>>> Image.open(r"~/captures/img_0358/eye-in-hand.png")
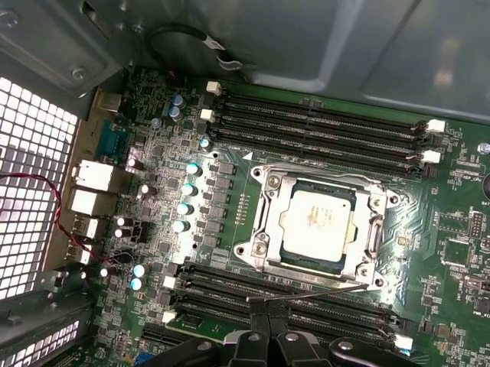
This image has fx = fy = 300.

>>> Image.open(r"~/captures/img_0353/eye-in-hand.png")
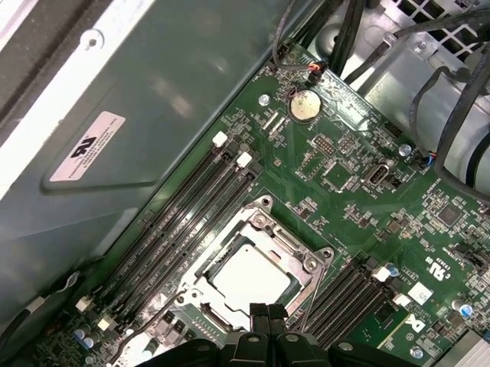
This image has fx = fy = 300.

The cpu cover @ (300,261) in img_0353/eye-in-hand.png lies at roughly 20.7cm from the camera.
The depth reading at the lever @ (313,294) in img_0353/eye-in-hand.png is 19.8cm.
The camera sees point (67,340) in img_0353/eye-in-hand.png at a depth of 22.6cm.
